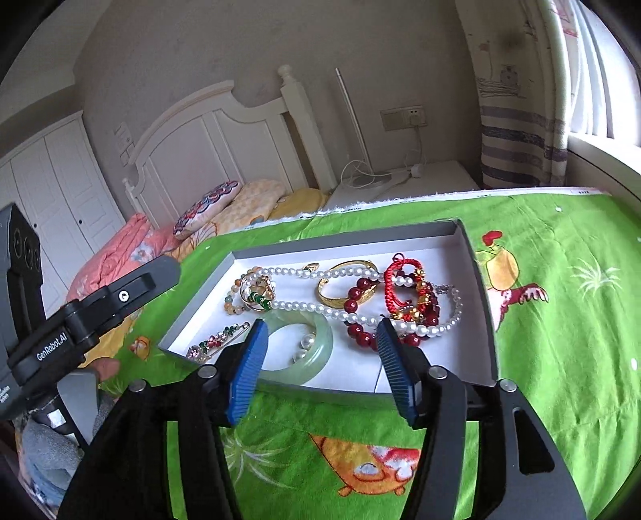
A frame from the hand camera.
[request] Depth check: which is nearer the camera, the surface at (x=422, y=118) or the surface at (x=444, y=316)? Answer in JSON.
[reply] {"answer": "surface at (x=444, y=316)"}
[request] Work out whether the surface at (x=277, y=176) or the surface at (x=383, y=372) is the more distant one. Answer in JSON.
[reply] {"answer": "surface at (x=277, y=176)"}
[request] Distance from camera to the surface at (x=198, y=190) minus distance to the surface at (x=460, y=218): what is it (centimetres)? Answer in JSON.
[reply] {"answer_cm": 96.5}
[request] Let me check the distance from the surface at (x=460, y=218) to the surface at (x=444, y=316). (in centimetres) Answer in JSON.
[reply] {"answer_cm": 15.4}
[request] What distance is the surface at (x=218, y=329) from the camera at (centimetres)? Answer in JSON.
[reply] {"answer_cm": 24.8}
